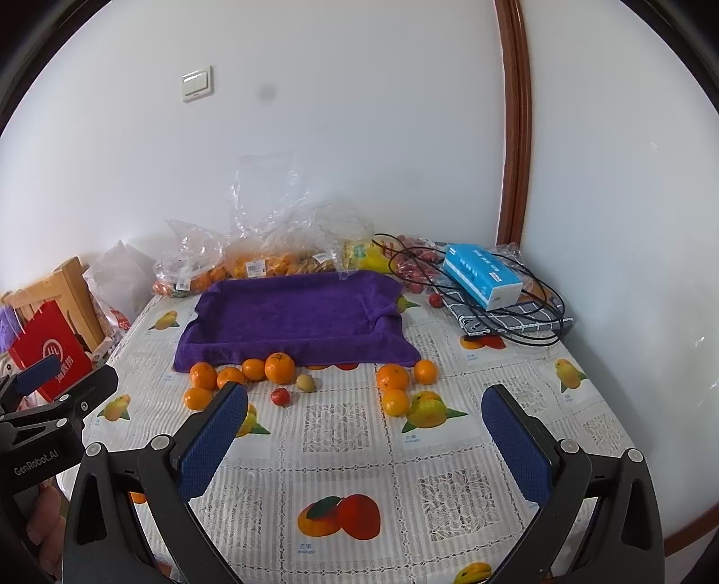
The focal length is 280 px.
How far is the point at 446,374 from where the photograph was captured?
0.37 m

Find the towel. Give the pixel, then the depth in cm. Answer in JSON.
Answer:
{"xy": [292, 314], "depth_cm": 49.3}

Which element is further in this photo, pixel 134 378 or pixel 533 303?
pixel 533 303

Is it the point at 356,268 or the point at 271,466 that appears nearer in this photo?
the point at 271,466

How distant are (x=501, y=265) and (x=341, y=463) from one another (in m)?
0.44

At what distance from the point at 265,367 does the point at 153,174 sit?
65.2cm

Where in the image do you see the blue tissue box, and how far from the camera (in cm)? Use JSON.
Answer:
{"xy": [483, 274], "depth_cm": 45.9}

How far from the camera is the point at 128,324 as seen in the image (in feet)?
1.92

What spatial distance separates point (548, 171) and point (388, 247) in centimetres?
43.9

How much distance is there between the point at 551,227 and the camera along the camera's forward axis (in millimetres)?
520

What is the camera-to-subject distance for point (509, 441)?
0.268 feet

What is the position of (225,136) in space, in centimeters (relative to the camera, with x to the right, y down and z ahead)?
(-33.9, -41.1, 51.8)

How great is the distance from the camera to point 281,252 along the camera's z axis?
59.0 cm

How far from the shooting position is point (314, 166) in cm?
59.2

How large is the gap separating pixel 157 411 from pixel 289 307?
0.30 m

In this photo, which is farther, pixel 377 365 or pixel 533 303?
pixel 533 303

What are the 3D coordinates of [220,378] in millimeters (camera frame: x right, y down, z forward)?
(-197, 100, 333)

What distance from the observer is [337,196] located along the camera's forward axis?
25.17 inches

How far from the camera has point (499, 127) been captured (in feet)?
1.79
